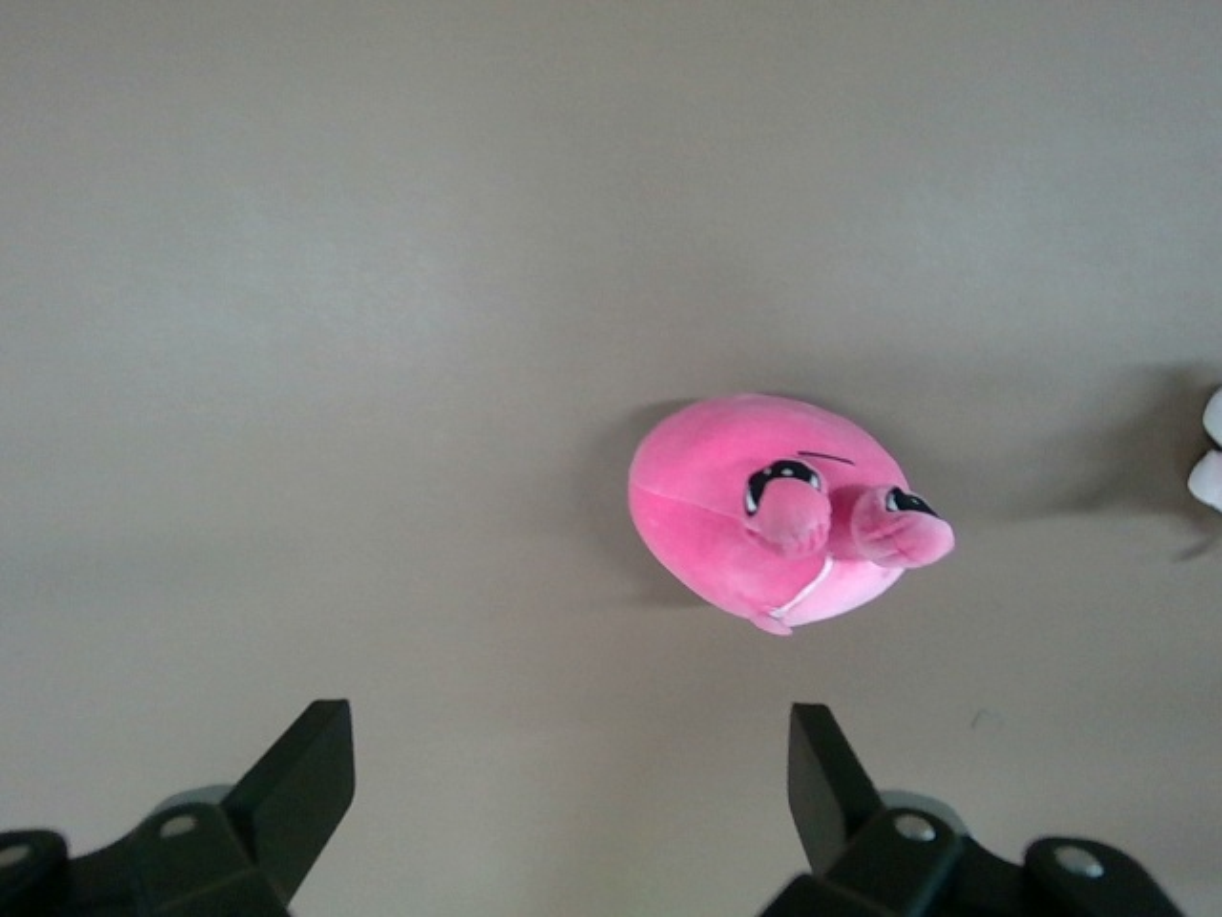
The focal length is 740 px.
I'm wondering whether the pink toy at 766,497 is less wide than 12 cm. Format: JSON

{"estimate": false}

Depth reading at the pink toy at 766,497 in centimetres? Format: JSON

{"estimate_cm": 38.6}

